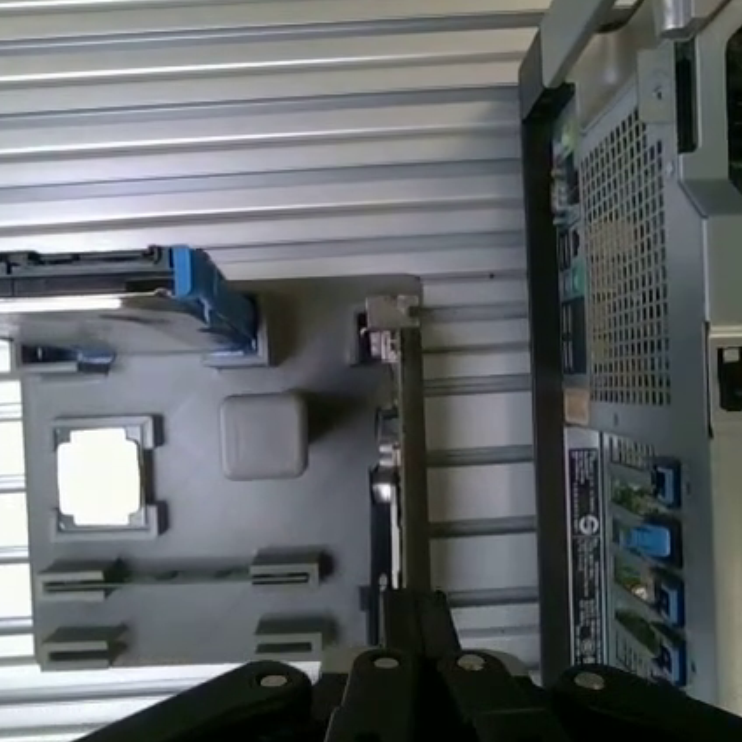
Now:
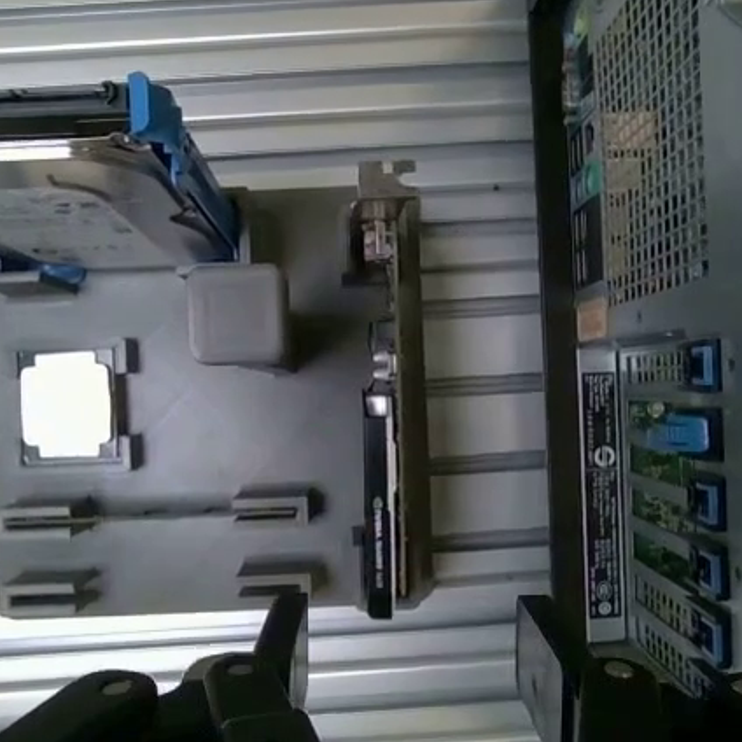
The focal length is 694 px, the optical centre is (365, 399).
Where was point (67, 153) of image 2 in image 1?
[118, 304]
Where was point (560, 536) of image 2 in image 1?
[548, 595]
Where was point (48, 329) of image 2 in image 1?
[81, 406]
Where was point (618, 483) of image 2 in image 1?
[601, 550]
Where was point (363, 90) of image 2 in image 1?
[369, 185]
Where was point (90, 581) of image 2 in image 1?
[120, 636]
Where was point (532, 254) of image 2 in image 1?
[525, 336]
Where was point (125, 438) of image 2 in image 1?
[152, 507]
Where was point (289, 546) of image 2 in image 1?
[301, 607]
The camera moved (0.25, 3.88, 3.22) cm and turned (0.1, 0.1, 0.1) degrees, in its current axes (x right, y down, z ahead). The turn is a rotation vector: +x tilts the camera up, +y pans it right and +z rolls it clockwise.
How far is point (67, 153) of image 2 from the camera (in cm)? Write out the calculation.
Match in image 1: (118, 304)
Lens distortion: small
Without the rotation = (118, 304) rotated by (-0.1, -0.1, -0.1) degrees = (117, 306)
Disparity in y = 306 - 153 = 153 px
Pixels from centre = 306 - 399 = -93 px
Depth = (focal length × move down - pixels from centre × move ahead) / disparity = (694 × 3.88 - (-93) × 3.22) / 153 = (2692.72 - (-299.46)) / 153 = 2992.18 / 153 = 19.6 cm
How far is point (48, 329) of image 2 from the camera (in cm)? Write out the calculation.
Match in image 1: (81, 406)
Lens distortion: small
Without the rotation = (81, 406) rotated by (-0.1, -0.1, -0.1) degrees = (80, 408)
Disparity in y = 408 - 329 = 79 px
Pixels from centre = 408 - 399 = 9 px
Depth = (focal length × move down - pixels from centre × move ahead) / disparity = (694 × 3.88 - 9 × 3.22) / 79 = (2692.72 - 28.98) / 79 = 2663.74 / 79 = 33.7 cm
